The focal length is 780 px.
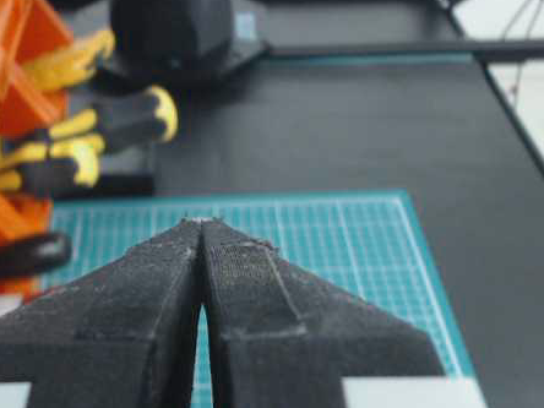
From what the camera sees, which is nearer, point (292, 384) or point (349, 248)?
point (292, 384)

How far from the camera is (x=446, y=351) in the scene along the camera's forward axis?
1.705ft

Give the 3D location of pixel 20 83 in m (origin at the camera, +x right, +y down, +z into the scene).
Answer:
(-0.135, -0.065, 0.412)

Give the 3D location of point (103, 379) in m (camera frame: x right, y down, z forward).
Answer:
(-0.015, 0.016, 0.071)

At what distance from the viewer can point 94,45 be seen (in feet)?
1.532

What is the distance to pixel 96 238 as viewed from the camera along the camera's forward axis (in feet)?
1.915

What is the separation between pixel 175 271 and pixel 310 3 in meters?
0.822

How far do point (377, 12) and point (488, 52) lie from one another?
139mm

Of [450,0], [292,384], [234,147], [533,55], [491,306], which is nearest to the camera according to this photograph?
[292,384]

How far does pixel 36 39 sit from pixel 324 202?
25.8cm

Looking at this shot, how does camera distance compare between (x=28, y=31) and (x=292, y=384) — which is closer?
(x=292, y=384)

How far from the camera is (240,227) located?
60.0 centimetres

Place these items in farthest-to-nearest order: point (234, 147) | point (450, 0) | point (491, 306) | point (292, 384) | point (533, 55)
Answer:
1. point (450, 0)
2. point (533, 55)
3. point (234, 147)
4. point (491, 306)
5. point (292, 384)

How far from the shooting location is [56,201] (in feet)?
2.016

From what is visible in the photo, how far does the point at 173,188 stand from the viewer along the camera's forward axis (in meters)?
0.633

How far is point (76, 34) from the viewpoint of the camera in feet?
2.574

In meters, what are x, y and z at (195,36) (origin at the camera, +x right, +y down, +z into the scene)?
(-0.072, -0.158, 0.732)

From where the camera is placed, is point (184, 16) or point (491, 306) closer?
point (491, 306)

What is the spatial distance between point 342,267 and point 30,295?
0.985 ft

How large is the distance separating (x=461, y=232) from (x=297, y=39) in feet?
1.033

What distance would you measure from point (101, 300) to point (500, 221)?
0.566m

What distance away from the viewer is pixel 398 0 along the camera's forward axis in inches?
35.68

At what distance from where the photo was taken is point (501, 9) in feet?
6.763
